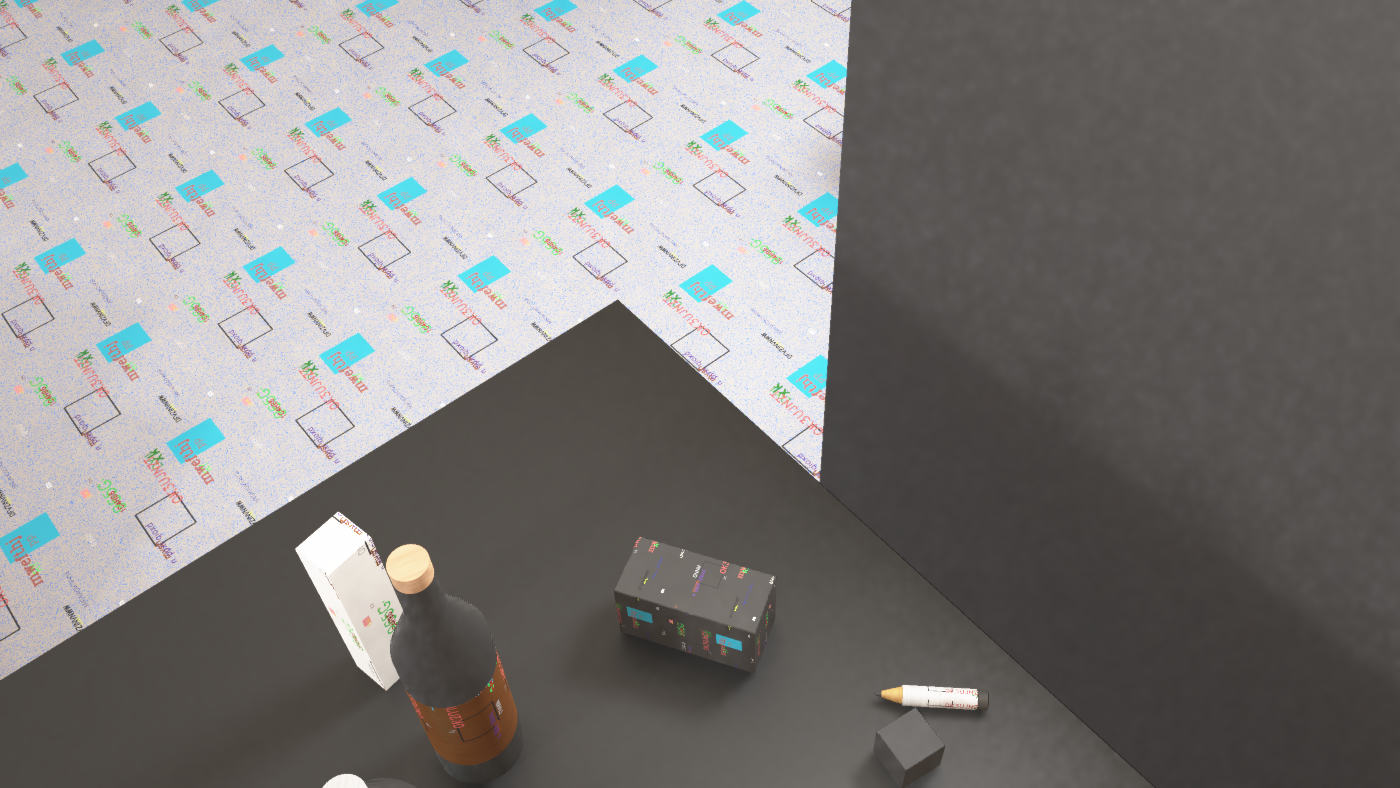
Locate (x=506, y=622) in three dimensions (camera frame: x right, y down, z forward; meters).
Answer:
(-0.180, 0.213, 1.199)

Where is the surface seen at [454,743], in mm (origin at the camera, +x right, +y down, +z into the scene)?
(-198, 282, 1038)

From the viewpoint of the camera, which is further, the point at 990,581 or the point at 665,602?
the point at 990,581

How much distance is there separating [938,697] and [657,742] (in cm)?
24.8

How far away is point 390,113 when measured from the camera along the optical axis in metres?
2.94

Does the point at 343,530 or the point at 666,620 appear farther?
the point at 666,620

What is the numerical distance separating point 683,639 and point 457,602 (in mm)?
263

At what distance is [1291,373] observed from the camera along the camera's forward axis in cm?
120.3

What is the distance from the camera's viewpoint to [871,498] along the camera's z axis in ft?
6.66

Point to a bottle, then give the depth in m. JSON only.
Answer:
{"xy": [452, 673], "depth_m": 0.955}

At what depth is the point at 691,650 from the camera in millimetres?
1166

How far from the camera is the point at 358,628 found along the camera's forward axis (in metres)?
1.07

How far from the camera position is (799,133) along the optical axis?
2843 millimetres

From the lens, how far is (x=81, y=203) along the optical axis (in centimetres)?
278.3

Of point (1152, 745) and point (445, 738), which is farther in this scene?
point (1152, 745)

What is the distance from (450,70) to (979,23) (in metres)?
1.99

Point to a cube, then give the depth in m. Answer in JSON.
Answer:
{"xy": [908, 748], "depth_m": 1.067}

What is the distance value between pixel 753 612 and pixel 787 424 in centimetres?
124.4

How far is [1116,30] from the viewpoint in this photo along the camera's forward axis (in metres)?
1.15
